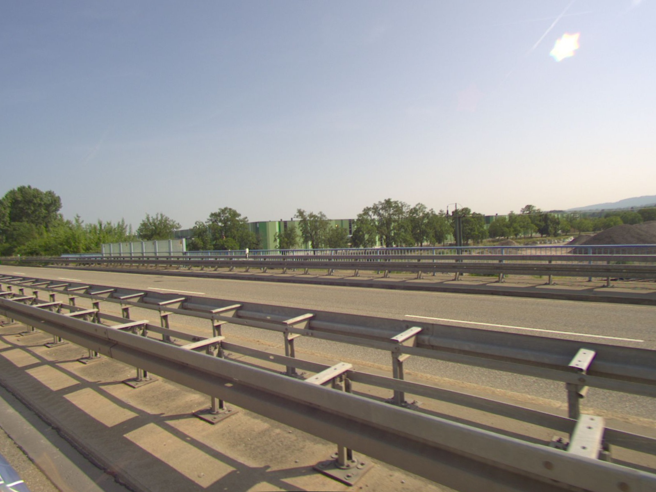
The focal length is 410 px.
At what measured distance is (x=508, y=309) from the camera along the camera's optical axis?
31.5 feet

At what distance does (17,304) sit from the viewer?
11018 millimetres

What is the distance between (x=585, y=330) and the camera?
24.0 ft

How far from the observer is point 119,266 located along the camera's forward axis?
31.3m

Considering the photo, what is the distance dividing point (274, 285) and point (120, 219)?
186 ft

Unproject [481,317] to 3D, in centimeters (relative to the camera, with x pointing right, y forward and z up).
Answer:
(314, 862, -143)

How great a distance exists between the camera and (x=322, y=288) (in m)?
14.9

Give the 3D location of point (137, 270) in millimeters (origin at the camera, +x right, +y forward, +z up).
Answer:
(-13025, 27262, -1624)

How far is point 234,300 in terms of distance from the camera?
39.7 feet

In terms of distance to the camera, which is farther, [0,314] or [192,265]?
[192,265]

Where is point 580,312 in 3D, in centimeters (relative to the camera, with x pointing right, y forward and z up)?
(531, 894, -136)

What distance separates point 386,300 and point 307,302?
2169 mm

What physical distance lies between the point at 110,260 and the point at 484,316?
32.1 metres

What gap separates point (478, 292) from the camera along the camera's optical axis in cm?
1217

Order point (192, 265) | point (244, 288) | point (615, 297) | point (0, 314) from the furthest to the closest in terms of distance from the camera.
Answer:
point (192, 265)
point (244, 288)
point (615, 297)
point (0, 314)

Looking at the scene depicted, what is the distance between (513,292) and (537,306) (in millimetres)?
1902

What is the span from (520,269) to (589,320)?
4061 millimetres

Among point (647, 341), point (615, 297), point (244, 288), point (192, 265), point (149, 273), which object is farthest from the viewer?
point (149, 273)

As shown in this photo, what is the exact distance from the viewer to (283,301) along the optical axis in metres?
11.7

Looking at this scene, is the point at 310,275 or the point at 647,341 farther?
the point at 310,275

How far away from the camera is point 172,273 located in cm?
2345

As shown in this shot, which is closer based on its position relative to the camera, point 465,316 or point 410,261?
point 465,316

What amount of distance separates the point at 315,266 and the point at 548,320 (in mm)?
9855
